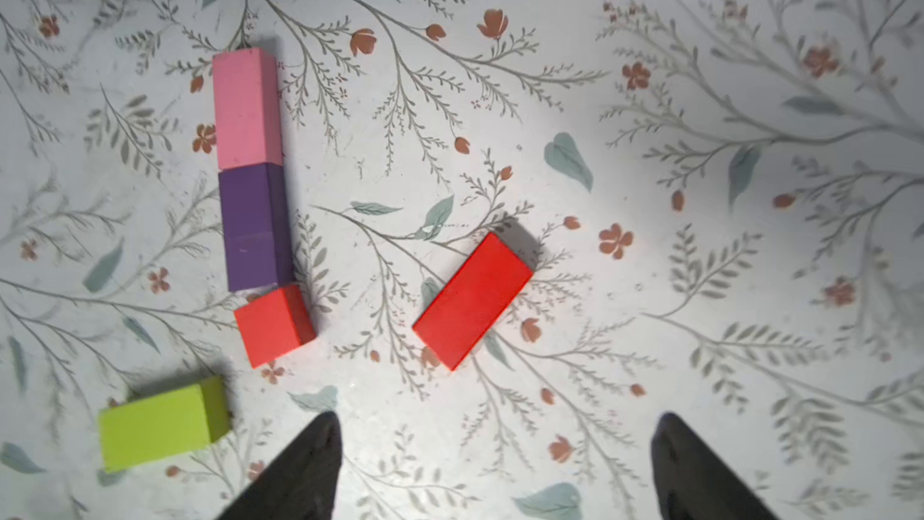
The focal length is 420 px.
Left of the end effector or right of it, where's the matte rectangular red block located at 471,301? left
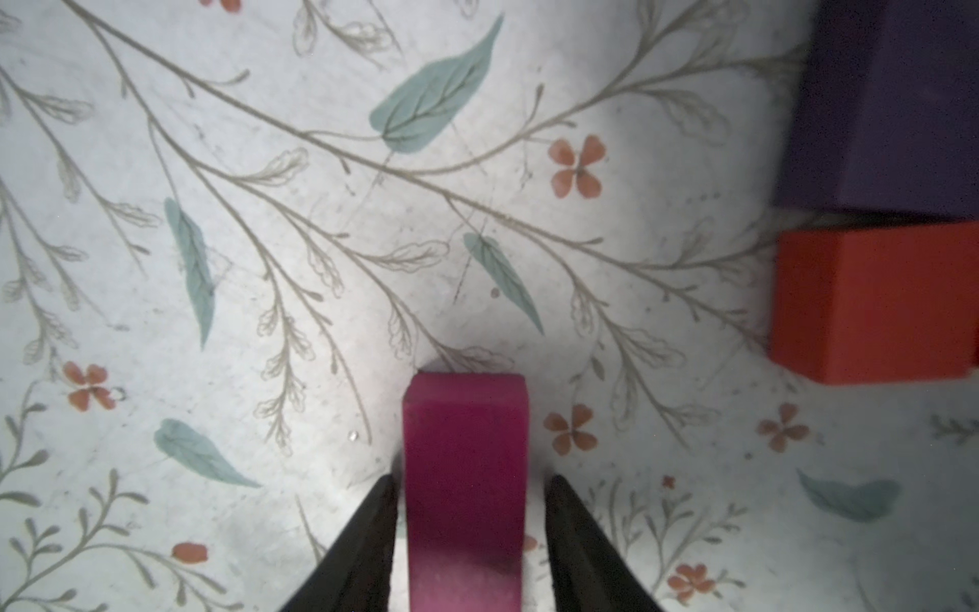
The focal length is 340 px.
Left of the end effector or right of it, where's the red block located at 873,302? right
